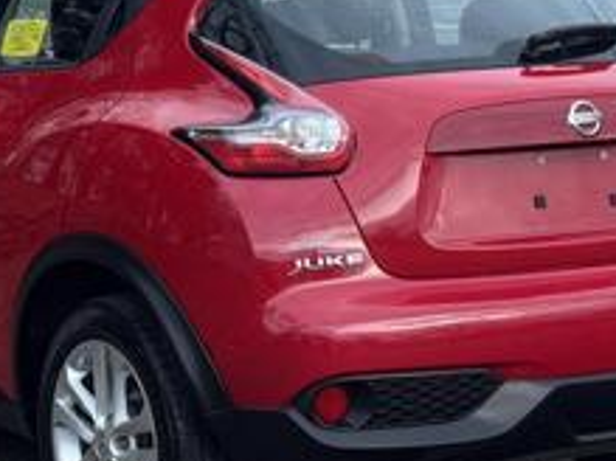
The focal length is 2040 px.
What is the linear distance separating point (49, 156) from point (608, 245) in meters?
1.40

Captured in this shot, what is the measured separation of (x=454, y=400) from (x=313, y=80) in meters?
0.81

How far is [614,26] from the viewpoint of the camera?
17.0ft

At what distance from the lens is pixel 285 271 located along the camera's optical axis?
4.55 m

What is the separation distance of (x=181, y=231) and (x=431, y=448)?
0.75 m

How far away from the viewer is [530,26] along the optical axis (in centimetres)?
513

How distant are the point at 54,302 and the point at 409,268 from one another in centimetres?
105

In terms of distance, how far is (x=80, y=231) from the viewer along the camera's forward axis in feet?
16.3

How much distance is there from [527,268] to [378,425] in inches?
20.3

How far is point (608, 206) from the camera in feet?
16.1

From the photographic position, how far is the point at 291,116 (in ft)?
15.2

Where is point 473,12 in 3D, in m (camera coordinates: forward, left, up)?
(5.16, -0.42, 0.55)

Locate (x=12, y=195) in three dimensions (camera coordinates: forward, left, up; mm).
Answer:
(5217, 759, 90)

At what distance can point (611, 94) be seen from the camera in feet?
16.3

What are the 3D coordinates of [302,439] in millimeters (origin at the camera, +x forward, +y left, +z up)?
(4581, 13, -470)

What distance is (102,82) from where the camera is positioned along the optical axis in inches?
199

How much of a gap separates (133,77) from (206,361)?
76 cm

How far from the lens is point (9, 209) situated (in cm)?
523
